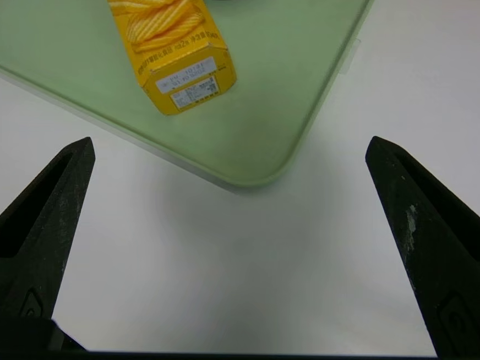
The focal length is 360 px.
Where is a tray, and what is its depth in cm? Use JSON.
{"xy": [25, 17], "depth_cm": 34.0}
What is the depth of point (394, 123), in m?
0.236
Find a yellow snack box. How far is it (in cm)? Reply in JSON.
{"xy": [172, 38], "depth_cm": 22.0}
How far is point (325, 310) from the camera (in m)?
0.214
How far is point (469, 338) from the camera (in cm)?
6.9
